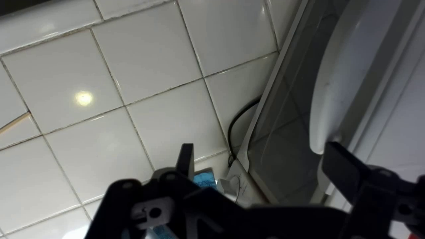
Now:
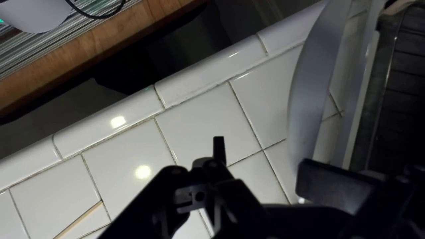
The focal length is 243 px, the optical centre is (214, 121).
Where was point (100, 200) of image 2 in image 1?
[27, 111]
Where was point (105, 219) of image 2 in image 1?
[34, 131]
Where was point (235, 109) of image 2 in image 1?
[181, 32]
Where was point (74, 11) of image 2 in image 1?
out of view
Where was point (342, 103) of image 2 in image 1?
[282, 42]
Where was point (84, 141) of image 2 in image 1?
[3, 44]
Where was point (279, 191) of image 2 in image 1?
[213, 117]
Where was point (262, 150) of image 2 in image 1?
[203, 77]
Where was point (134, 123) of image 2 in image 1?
[66, 31]
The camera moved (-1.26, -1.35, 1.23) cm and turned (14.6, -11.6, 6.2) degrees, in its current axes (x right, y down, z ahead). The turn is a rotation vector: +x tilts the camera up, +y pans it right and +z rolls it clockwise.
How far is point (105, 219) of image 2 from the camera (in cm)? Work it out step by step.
Match in image 1: (34, 131)
Lens distortion: small
Corrected for the turn = (34, 131) rotated by (-14.6, 11.6, -6.2) degrees = (100, 206)
Shift in y = 206 - 219 = -13 px
Pixels from centre = 206 - 121 = 85 px
Depth = (focal length * move down - pixels from centre * move ahead) / shift = (243 * (-1.35) - 85 * 1.23) / (-13) = (-328.05 - 104.55) / (-13) = -432.6 / (-13) = 33.3 cm
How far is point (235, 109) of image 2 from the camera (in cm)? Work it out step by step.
Match in image 1: (181, 32)
Lens distortion: small
Corrected for the turn = (181, 32) rotated by (-14.6, 11.6, -6.2) degrees = (225, 99)
Shift in x = 225 - 235 = -10 px
Pixels from centre = 225 - 214 = 11 px
Depth = (focal length * move right - pixels from centre * move ahead) / shift = (243 * (-1.26) - 11 * 1.23) / (-10) = (-306.18 - 13.53) / (-10) = -319.71 / (-10) = 32.0 cm
